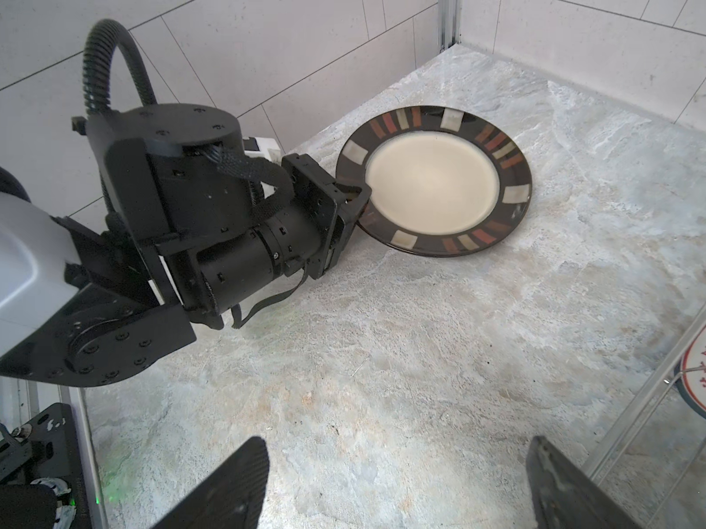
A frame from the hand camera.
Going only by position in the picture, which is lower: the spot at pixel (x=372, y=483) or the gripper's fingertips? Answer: the spot at pixel (x=372, y=483)
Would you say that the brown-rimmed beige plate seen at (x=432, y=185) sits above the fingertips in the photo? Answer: yes
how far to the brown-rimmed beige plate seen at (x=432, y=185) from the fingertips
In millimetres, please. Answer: 325mm
